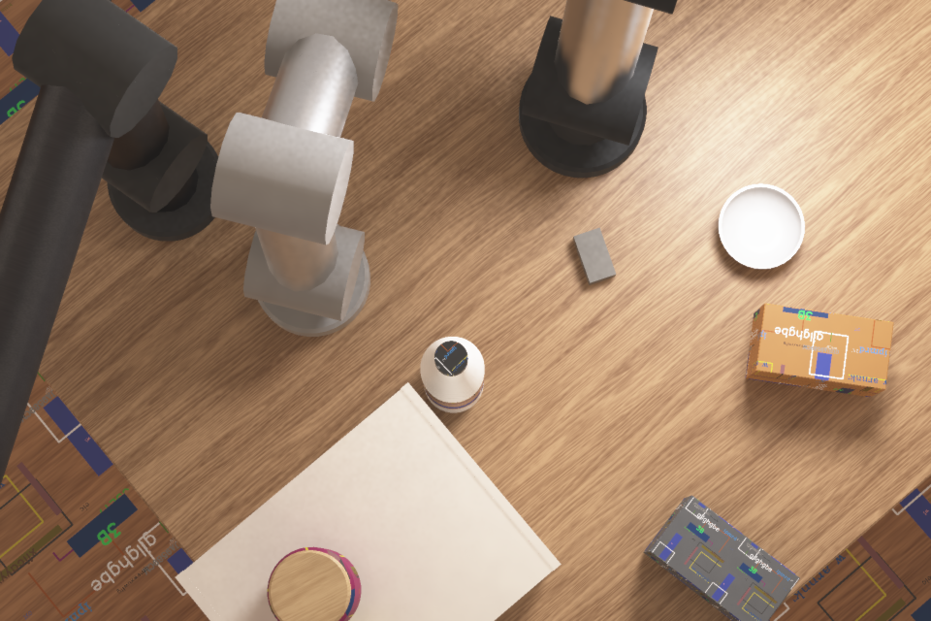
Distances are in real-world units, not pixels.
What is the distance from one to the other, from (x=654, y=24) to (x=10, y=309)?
0.78 metres

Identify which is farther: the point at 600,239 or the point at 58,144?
the point at 600,239

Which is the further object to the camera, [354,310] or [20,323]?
[354,310]

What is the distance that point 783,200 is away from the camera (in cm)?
197.7

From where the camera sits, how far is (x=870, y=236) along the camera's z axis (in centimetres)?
198.5

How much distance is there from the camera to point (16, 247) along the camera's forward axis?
1542 mm

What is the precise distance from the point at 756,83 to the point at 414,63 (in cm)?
35.0

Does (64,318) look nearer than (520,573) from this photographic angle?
No

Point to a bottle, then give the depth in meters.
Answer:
(453, 374), 1.736 meters

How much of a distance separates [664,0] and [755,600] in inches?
24.18

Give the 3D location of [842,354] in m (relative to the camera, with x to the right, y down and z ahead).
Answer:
(0.363, 0.042, 1.892)

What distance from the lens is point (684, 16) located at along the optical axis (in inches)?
79.40

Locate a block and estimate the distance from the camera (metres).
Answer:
(593,256), 1.966 metres

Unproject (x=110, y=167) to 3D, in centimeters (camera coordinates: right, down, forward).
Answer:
(-32.0, -12.9, 177.1)

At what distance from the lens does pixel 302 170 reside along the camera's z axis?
1.56 metres

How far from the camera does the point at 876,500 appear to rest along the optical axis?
1950mm

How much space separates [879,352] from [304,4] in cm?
65.4

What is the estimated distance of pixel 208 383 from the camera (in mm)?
1968

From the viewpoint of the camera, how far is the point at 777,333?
189.5 cm
